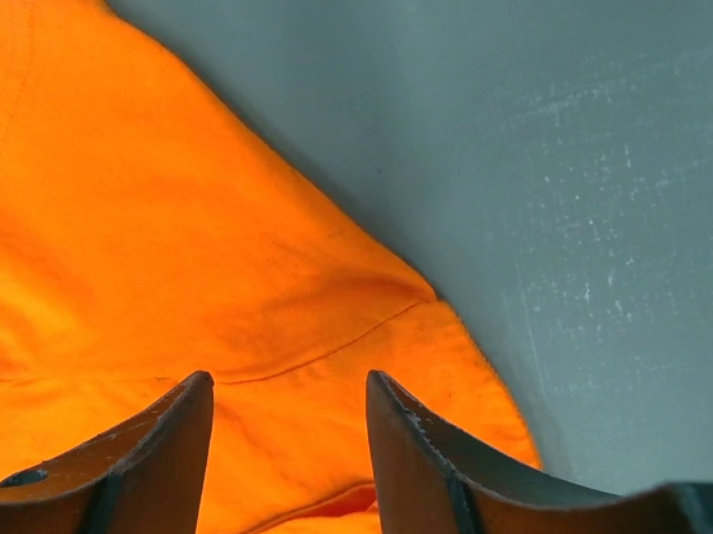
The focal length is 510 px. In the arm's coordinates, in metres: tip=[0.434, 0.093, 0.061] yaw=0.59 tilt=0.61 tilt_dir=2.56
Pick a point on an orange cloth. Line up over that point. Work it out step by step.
Orange cloth: pixel (113, 241)
Spot straight below the gripper: (316, 339)
Offset right in the image ≈ -0.080 m
Offset up in the image ≈ 0.032 m
Image right, in the arm's axes = (cos(yaw), sin(yaw)) = (cos(0.59), sin(0.59)) = (0.831, 0.556)
Image up, in the arm's axes = (-sin(yaw), cos(yaw)) = (-0.556, 0.831)
Move = offset right × image right + offset up × image up = -0.080 × (0.831, 0.556) + 0.032 × (-0.556, 0.831) = (-0.084, -0.018) m
Goal = tip + move = (0.434, 0.093) + (-0.084, -0.018) = (0.350, 0.075) m
Length of the move = √((-0.084)² + (-0.018)²) = 0.086 m
Lined up before the move (within 0.02 m)? 0.086 ≥ 0.02, so no
